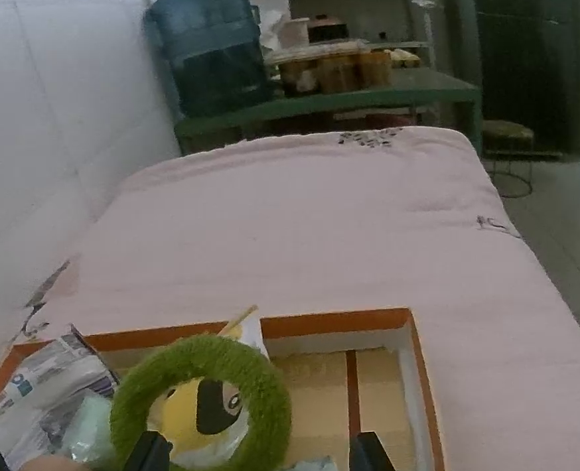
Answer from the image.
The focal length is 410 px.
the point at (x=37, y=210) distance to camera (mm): 470
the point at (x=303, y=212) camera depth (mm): 425
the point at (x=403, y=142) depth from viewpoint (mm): 552
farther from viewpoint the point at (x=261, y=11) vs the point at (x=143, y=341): point at (x=261, y=11)
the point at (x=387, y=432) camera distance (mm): 189
